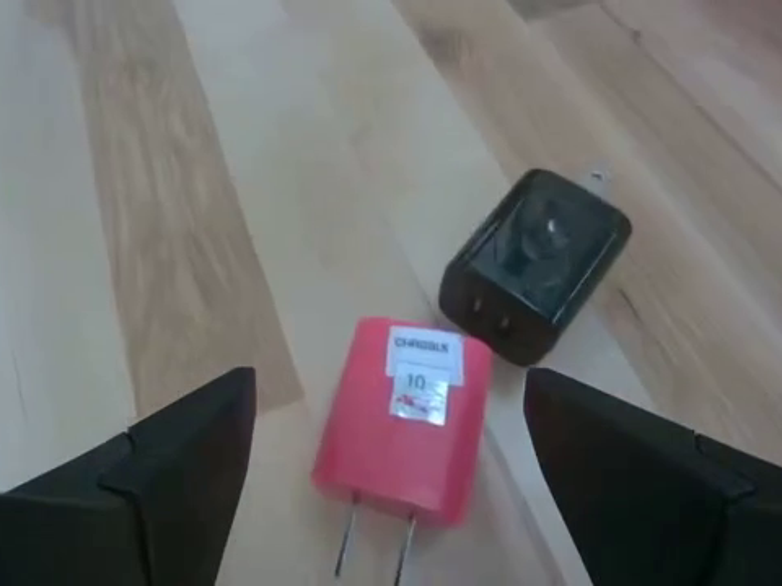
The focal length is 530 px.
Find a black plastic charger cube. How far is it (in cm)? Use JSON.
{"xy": [527, 269], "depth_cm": 12.6}
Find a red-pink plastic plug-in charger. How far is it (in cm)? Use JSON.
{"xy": [396, 461], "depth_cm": 10.8}
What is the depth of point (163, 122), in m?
0.200
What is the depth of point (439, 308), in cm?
15.7
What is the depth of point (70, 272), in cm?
17.2
